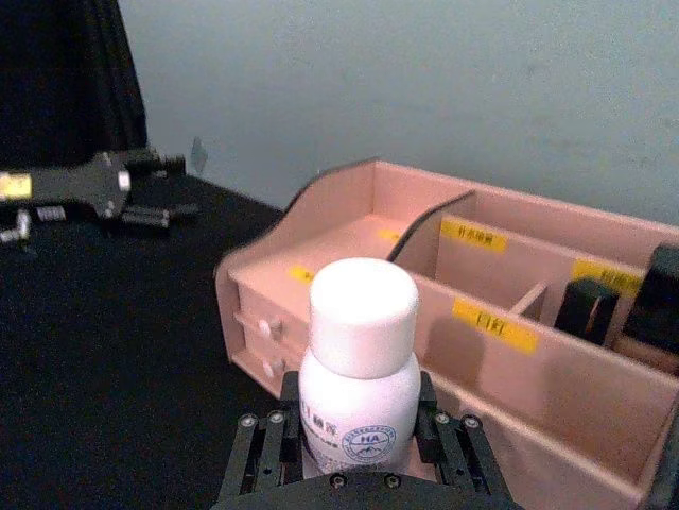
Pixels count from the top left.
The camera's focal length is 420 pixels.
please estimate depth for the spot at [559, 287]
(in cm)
Somewhere near 26.4 centimetres.
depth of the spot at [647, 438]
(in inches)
It's roughly 7.8 inches from the lens.
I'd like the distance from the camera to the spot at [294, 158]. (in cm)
Its depth is about 62.2 centimetres.
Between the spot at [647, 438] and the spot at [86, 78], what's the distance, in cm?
roughly 101.9 centimetres
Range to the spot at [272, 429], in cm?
About 13.3 centimetres.
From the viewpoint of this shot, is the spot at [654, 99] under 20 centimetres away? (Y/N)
N
